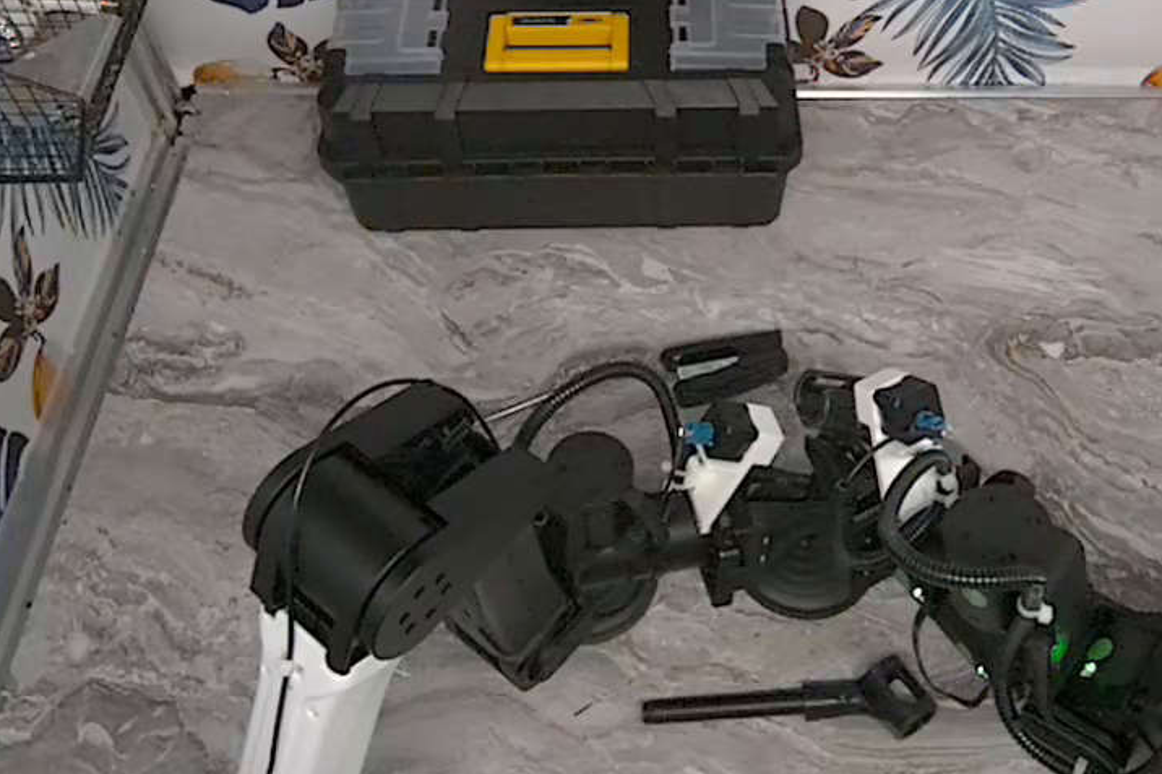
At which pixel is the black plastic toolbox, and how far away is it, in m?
(466, 93), 0.995 m
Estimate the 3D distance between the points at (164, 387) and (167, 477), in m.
0.086
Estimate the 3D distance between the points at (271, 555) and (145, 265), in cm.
64.7
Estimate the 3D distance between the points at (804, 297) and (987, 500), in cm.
43.8
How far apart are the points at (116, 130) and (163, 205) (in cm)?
9.6
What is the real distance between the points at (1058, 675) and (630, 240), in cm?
57.7
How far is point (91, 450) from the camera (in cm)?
99.1
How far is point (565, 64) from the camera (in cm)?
102.2
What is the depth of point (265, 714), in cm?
59.7
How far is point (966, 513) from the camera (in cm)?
65.3
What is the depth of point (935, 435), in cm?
68.9
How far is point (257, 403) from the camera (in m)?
1.015
